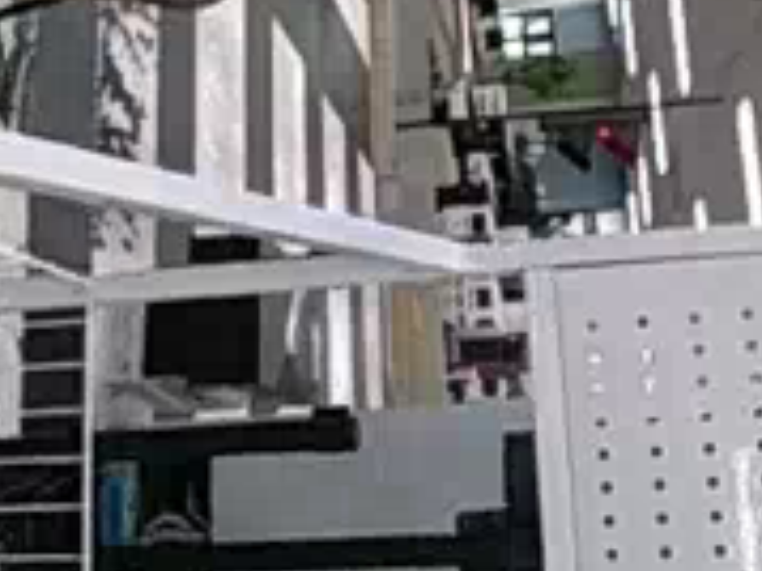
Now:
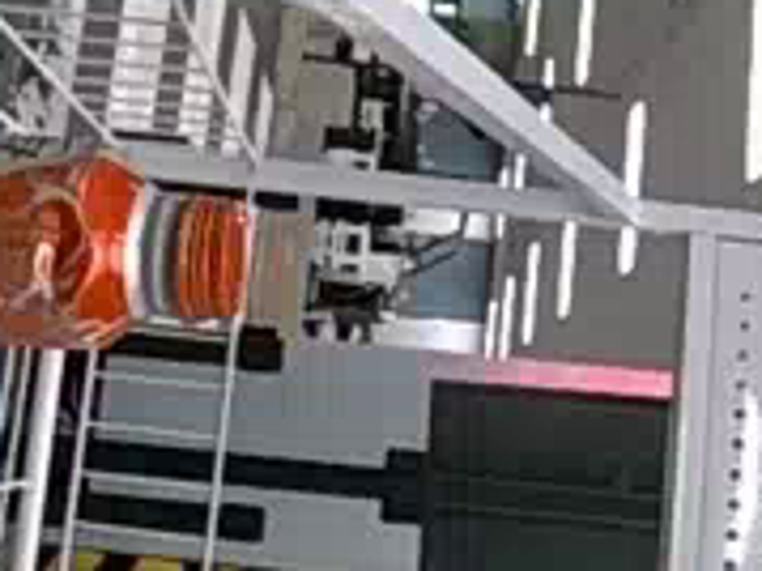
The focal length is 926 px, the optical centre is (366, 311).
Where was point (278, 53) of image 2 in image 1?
[371, 129]
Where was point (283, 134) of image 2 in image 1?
[390, 205]
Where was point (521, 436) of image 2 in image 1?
hidden
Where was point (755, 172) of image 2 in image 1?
out of view
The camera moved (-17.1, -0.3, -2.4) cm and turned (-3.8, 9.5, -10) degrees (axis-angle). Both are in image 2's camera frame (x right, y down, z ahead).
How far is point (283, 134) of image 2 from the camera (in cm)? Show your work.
Same point in image 1: (390, 205)
Lens distortion: small
With the camera's turn undone = (390, 205) rotated by (3.8, -9.5, 10) degrees = (260, 134)
Parallax in x = 260 - 283 = -23 px
Pixels from centre = 260 - 366 = -106 px
Depth = (focal length * move right - pixels from centre * move ahead) / parallax = (926 * (-17.1) - (-106) * (-2.4)) / (-23) = (-15834.6 - 254.4) / (-23) = -16089 / (-23) = 699.5 cm
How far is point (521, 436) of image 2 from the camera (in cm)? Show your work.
Same point in image 1: hidden, so can't triangulate
Depth by eye: about 143.7 cm
